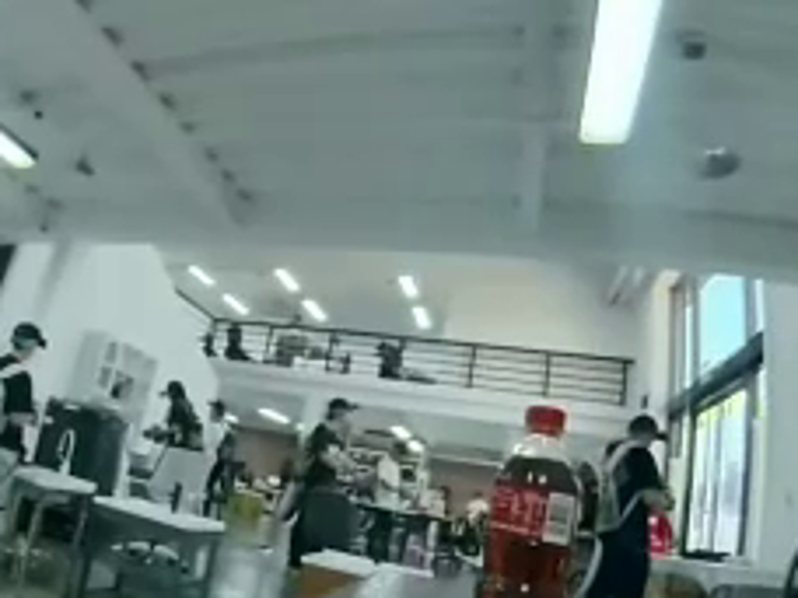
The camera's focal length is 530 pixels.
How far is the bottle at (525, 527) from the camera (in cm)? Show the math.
Physical size ≈ 5.9 cm
Edge pixels: (489, 522), (576, 535)
Size in the image = √((576 - 489)² + (535 - 522)²) = 88 px
Depth = focal length · physical size / size in the image = 530 · 5.9 / 88 = 35.5 cm
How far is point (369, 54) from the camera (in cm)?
205.1
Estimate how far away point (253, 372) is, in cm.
522.9
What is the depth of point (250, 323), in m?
5.153
